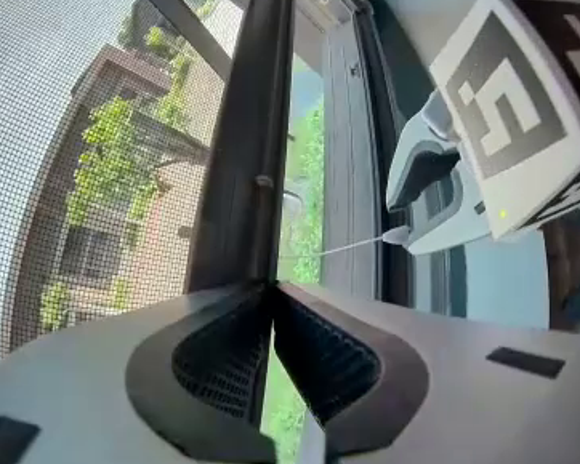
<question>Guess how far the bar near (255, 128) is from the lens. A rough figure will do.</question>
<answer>11 cm</answer>
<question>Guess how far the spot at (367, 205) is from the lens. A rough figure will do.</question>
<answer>27 cm</answer>
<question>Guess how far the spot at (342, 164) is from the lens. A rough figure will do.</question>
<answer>33 cm</answer>
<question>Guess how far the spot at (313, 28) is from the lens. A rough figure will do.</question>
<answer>36 cm</answer>
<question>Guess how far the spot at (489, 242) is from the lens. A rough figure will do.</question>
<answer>76 cm</answer>
